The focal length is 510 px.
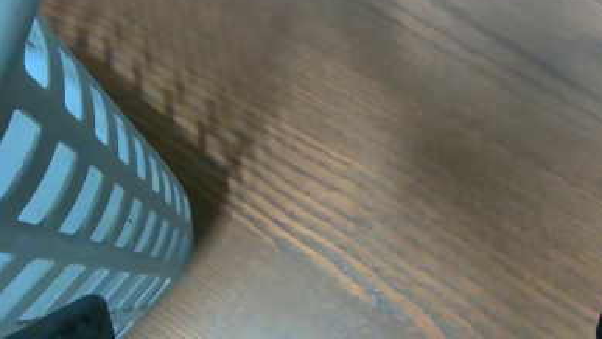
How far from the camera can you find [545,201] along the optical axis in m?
0.338

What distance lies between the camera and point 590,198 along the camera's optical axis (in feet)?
1.095

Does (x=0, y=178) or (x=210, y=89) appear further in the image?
(x=210, y=89)

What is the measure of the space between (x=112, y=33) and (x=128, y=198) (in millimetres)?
248

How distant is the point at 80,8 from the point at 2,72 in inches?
14.18

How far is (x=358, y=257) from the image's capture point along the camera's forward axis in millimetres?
344

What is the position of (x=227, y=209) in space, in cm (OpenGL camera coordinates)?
(-5.0, -2.8, -36.5)

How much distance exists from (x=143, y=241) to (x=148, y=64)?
199 millimetres

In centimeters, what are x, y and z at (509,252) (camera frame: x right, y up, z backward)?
(14.1, -5.6, -33.1)

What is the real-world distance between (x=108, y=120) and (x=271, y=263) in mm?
184

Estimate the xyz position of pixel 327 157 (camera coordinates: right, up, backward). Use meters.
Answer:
(0.020, 0.009, -0.367)

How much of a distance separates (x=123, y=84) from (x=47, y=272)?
241 millimetres

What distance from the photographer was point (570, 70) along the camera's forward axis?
36.2 cm

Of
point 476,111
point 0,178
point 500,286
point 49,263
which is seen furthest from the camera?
point 476,111

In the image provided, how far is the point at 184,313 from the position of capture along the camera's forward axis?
1.141ft

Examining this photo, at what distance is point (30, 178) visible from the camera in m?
0.154

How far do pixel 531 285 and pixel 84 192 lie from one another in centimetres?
27.5

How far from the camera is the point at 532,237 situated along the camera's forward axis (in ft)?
1.089

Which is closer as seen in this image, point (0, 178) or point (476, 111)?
point (0, 178)

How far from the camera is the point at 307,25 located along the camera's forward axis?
0.401 metres

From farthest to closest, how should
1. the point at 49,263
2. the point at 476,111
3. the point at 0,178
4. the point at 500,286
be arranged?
the point at 476,111, the point at 500,286, the point at 49,263, the point at 0,178

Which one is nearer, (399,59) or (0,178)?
(0,178)

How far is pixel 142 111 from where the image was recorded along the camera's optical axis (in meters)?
0.396
